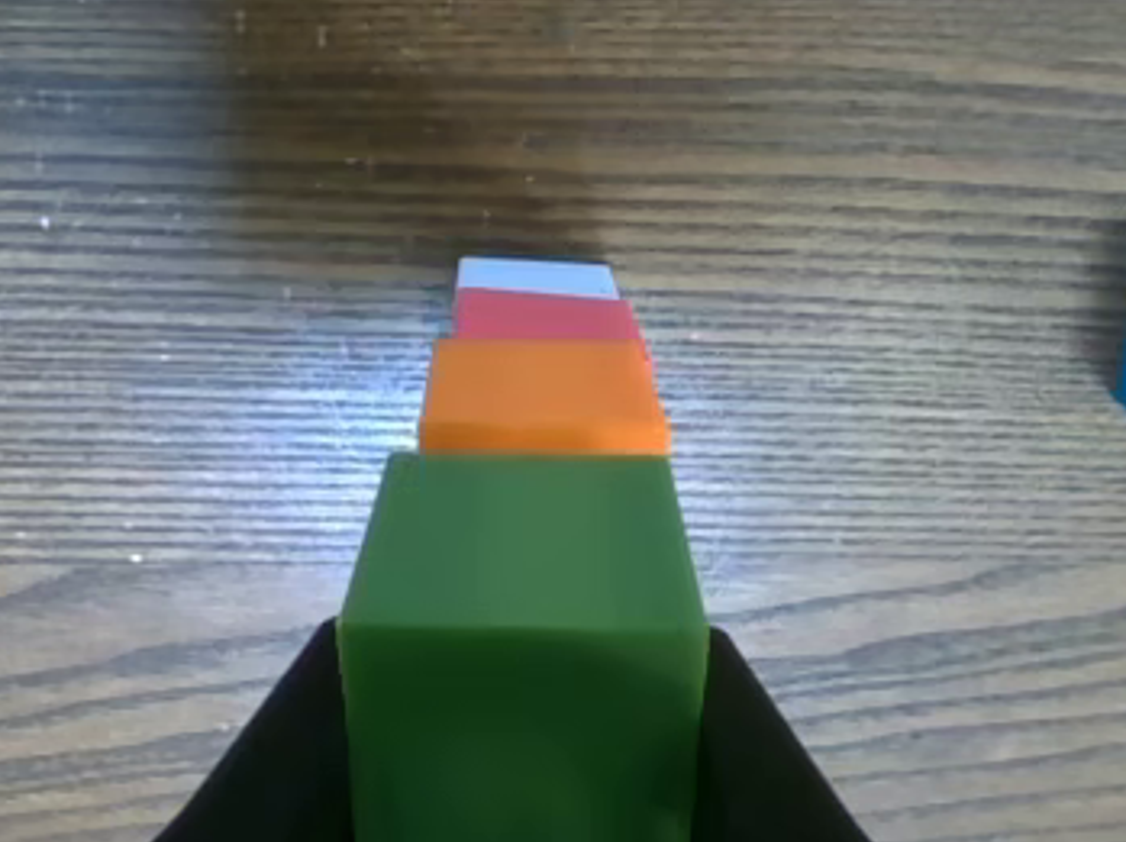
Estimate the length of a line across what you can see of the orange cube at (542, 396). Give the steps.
Physical size ≈ 2.4 cm
Edge pixels: (427, 396), (656, 396)
Size in the image = 656 − 427 = 229 px
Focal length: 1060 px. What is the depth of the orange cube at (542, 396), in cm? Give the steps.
Distance from the camera = focal length × physical size ÷ size in the image = 1060 × 2.4 ÷ 229 = 11.1 cm
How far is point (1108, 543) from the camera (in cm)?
20.4
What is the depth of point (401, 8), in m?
0.169
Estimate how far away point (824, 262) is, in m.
0.184
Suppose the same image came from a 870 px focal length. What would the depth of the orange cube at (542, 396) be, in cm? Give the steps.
Distance from the camera = focal length × physical size ÷ size in the image = 870 × 2.4 ÷ 229 = 9.1 cm
